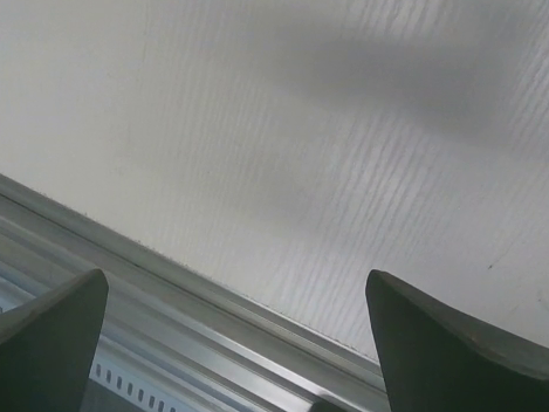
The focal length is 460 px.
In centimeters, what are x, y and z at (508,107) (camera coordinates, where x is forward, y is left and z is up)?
(19.6, -9.5, 4.0)

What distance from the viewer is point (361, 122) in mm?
218

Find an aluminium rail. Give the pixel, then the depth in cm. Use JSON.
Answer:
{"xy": [153, 287], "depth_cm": 31.5}

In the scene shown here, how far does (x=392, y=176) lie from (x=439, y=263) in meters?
0.051

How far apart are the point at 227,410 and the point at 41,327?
0.884ft

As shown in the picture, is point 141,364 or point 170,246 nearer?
point 170,246

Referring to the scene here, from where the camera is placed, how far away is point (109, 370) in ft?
1.217

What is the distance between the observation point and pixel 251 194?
0.835 feet

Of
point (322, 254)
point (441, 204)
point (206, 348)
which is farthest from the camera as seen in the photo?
point (206, 348)

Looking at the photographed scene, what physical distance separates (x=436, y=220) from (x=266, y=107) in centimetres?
9.9

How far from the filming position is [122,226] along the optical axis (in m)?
0.300

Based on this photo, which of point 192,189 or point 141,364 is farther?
point 141,364

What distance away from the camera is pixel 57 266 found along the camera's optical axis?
1.118ft

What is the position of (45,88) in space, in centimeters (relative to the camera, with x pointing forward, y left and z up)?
(27.6, 14.2, 7.3)

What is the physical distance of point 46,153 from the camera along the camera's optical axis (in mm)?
298

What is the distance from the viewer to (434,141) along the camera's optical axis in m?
0.210

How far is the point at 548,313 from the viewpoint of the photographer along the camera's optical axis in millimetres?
223

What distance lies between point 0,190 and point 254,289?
212 millimetres
